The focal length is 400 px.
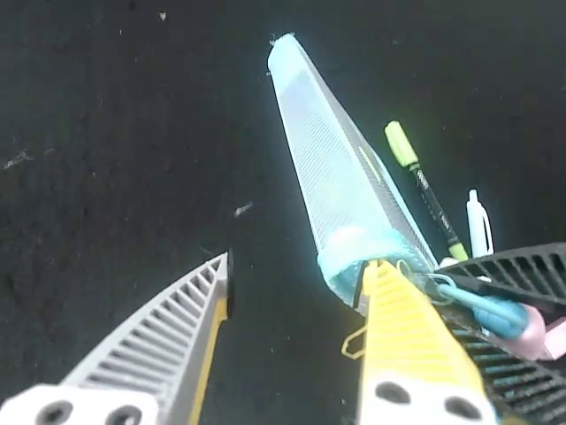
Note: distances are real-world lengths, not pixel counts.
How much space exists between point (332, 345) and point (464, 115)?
0.911ft

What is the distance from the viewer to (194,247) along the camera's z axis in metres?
0.35

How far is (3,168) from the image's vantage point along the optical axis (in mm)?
399

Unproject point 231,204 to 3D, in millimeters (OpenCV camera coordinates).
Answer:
(-48, -9, 373)

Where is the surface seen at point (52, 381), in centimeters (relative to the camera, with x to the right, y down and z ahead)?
(-17.1, 12.4, 29.8)

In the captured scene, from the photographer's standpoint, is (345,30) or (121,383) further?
(345,30)

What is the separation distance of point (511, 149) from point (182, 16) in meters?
0.41

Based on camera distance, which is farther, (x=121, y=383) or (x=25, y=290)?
(x=25, y=290)

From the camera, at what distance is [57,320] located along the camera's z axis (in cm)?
32.4

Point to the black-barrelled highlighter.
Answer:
(424, 190)

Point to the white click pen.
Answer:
(478, 221)

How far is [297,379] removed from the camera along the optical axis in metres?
0.30

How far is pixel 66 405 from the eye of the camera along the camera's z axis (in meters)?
0.07

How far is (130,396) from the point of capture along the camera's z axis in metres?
0.07

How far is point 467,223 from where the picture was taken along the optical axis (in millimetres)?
352

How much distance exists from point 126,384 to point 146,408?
12 millimetres

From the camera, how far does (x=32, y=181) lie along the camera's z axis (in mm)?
390

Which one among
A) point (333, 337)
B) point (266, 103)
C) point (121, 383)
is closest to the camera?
point (121, 383)

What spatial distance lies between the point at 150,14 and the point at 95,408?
540 millimetres
